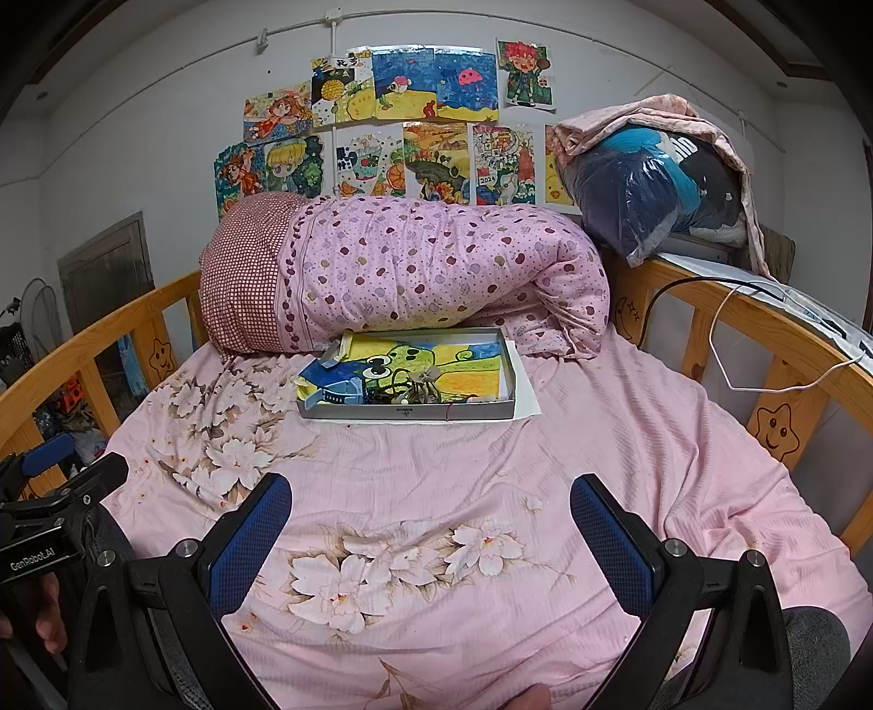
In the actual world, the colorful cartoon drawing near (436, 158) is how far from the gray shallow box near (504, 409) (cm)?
Close to 110.1 centimetres.
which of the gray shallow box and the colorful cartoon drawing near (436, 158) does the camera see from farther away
The colorful cartoon drawing sits farther back.
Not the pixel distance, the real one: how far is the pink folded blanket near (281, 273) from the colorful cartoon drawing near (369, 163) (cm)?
Estimated: 76.9 centimetres.
